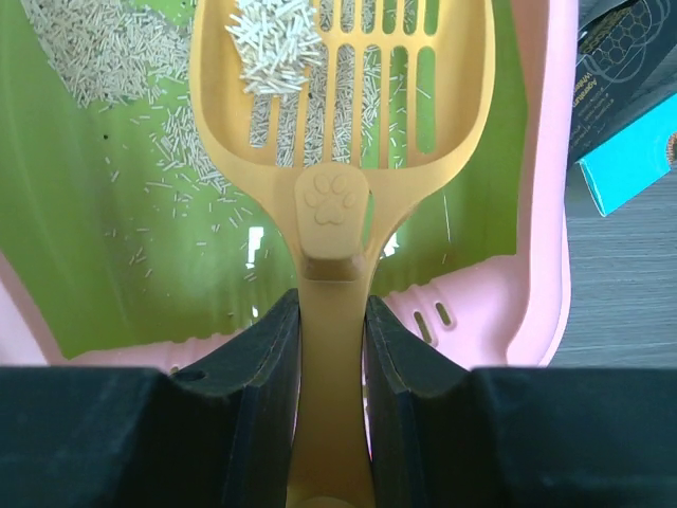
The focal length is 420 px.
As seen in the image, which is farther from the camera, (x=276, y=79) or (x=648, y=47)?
(x=648, y=47)

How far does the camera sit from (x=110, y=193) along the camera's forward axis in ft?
0.86

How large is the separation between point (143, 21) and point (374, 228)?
228 millimetres

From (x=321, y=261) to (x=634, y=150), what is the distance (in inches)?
9.59

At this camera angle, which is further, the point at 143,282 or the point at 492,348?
the point at 143,282

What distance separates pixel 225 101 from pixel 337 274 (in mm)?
82

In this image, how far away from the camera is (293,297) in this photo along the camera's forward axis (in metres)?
0.14

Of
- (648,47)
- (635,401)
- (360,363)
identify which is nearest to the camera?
(635,401)

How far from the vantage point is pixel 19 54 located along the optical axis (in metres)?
0.23

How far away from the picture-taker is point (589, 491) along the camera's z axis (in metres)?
0.03

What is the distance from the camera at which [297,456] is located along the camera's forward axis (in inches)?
4.47

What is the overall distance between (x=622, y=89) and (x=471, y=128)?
0.18 meters

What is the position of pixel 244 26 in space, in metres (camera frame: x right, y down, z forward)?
(-0.036, -0.085, 0.154)

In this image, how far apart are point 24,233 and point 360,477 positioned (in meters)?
0.20

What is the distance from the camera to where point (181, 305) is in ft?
0.89

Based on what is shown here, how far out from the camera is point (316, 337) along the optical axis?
0.388ft

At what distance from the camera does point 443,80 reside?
155mm

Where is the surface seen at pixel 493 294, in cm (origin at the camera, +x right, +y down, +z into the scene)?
(7.5, 2.0, 20.2)

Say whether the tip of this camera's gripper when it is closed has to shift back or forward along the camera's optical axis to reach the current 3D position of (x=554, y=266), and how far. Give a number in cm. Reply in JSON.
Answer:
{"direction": "forward", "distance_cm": 4.1}

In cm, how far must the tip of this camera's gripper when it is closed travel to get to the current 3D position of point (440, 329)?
7.6

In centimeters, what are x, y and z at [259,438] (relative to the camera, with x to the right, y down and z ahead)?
(-1.4, 3.2, 7.2)

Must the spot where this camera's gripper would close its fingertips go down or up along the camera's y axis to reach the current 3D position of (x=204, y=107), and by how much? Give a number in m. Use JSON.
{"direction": "up", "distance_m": 0.067}

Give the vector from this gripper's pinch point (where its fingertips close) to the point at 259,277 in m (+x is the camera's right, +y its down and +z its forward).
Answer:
(-0.051, -0.002, 0.126)

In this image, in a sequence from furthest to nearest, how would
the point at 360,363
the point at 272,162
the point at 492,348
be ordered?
the point at 492,348, the point at 272,162, the point at 360,363

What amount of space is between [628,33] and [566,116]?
5.47 inches

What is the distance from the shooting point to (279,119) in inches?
6.22
